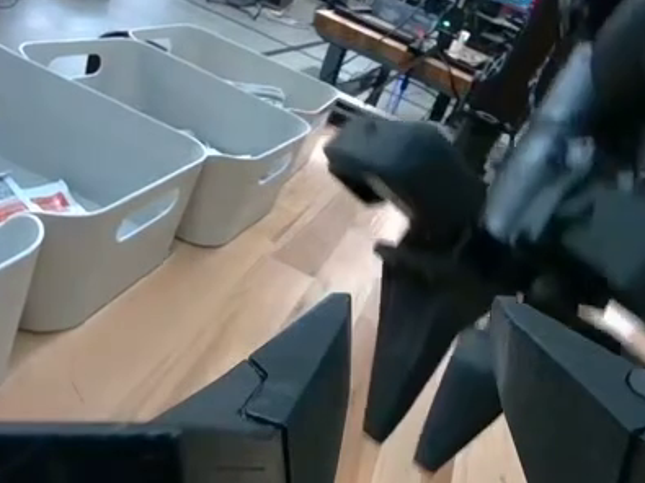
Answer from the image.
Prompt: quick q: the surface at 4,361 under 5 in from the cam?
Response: no

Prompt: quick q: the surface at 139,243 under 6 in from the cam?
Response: no

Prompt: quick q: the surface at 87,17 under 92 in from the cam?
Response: no

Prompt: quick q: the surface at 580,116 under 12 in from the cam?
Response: yes

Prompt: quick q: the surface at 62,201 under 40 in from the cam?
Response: yes

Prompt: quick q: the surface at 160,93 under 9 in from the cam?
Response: no

